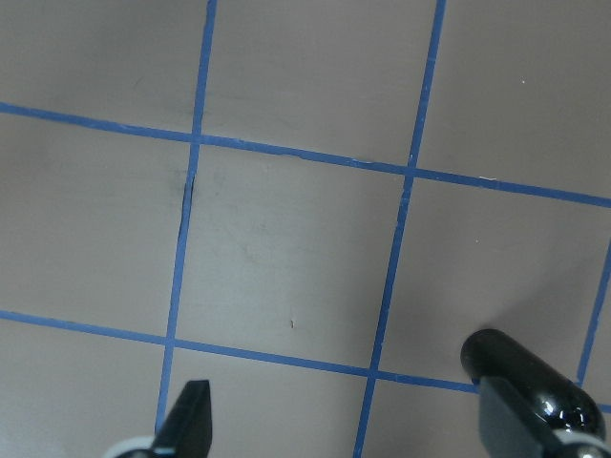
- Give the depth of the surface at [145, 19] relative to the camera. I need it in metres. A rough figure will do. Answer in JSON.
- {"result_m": 0.48}
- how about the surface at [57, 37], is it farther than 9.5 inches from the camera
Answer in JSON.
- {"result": true}
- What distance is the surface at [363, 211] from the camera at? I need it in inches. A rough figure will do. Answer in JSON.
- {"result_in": 20}
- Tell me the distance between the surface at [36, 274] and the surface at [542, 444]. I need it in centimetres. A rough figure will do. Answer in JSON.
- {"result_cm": 55}
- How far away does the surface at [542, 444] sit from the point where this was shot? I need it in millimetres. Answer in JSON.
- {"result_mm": 110}
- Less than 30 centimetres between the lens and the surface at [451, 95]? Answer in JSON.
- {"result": false}
